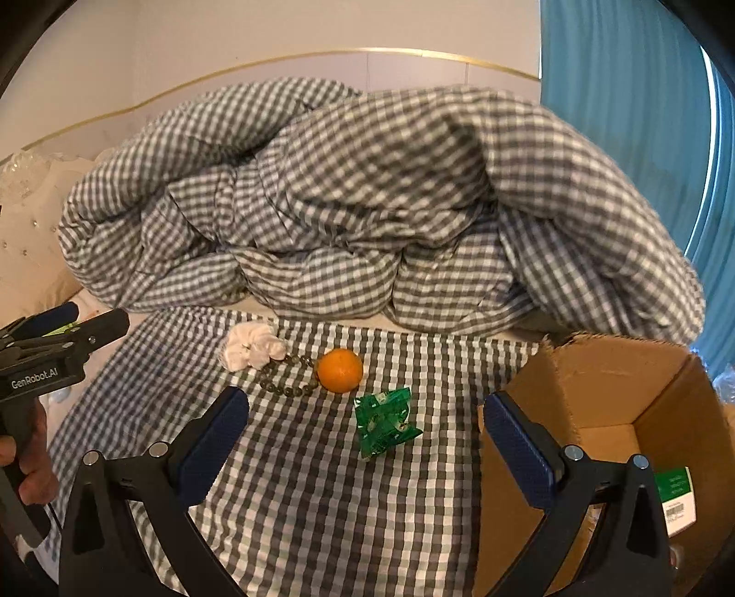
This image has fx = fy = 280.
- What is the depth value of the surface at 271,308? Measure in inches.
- roughly 18.6 in
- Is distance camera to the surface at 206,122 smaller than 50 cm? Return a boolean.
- true
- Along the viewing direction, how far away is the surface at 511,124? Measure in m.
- roughly 0.217 m
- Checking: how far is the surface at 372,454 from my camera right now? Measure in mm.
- roughly 266 mm
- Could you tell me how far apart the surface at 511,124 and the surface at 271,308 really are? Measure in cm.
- roughly 44.4 cm
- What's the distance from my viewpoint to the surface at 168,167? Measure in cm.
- roughly 31.7 cm
